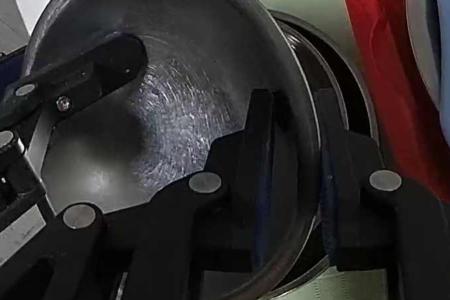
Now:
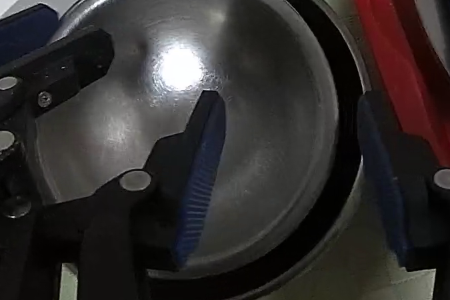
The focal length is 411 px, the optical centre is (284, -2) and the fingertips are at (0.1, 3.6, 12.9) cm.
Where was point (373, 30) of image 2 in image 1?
[373, 73]
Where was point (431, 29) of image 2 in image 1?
[425, 70]
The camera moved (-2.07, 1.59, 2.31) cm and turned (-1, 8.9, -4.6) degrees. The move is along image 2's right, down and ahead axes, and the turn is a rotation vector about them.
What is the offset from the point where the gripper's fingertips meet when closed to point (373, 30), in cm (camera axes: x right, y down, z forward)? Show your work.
Match in image 1: (373, 73)
Lens distortion: small
With the camera's turn undone = (373, 73) rotated by (1, -8.9, 4.6) degrees = (302, 68)
Shift in x = 302 − 373 = -71 px
Pixels from centre = 302 − 284 = 18 px
Depth = (focal length × move right − pixels from centre × move ahead) ÷ shift = (411 × (-2.07) − 18 × 2.31) ÷ (-71) = (-850.77 − 41.58) ÷ (-71) = -892.35 ÷ (-71) = 12.6 cm
Right of the camera = (x − centre x) × depth ÷ focal length = (373 − 284) × 12.6 ÷ 411 = 2.7 cm
Down from the camera = (y − centre y) × depth ÷ focal length = (30 − (-2)) × 12.6 ÷ 411 = 1.0 cm
Offset = (right, down, depth) − fingertips = (2.7, 1.0, 12.6) − (0.1, 3.6, 12.9) = (2.6, -2.6, -0.3) cm
Between the fingers? no
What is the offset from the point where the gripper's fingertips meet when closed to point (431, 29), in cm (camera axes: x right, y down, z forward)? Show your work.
Match in image 1: (425, 70)
Lens distortion: small
With the camera's turn undone = (425, 70) rotated by (1, -8.9, 4.6) degrees = (351, 68)
Shift in x = 351 − 431 = -80 px
Pixels from centre = 351 − 284 = 67 px
Depth = (focal length × move right − pixels from centre × move ahead) ÷ shift = (411 × (-2.07) − 67 × 2.31) ÷ (-80) = (-850.77 − 154.77) ÷ (-80) = -1005.54 ÷ (-80) = 12.6 cm
Right of the camera ≈ 4.8 cm
Down from the camera ≈ 1.0 cm
Offset = (right, down, depth) − fingertips = (4.8, 1.0, 12.6) − (0.1, 3.6, 12.9) = (4.7, -2.6, -0.3) cm
Between the fingers? no
